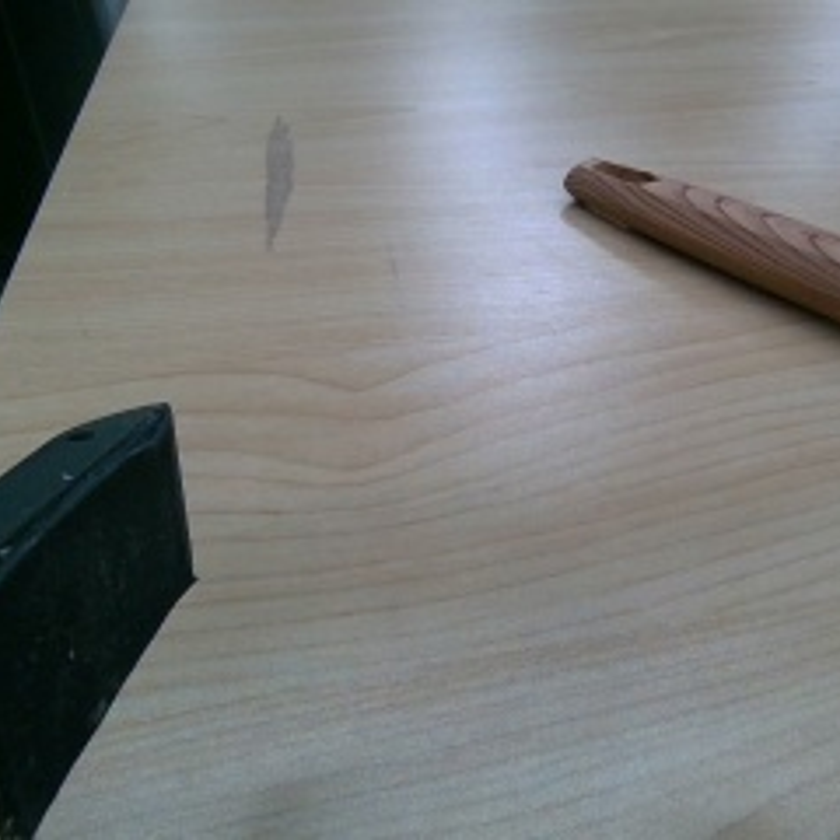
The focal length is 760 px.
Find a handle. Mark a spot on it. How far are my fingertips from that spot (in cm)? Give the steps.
Where the fingertips would meet: at (544, 470), depth ≈ 11.4 cm
Handle: at (827, 271), depth ≈ 19.1 cm
Ahead = object depth - fingertip depth = 19.1 - 11.4 = 7.7 cm
Right of the fingertips ≈ 7.8 cm
Down from the fingertips ≈ -4.5 cm
Total distance = sqrt(ahead^2 + right^2 + down^2) = sqrt(7.7^2 + 7.8^2 + (-4.5)^2) = 11.8 cm
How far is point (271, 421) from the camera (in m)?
0.171
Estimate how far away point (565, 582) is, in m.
0.143
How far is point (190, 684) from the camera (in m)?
0.127
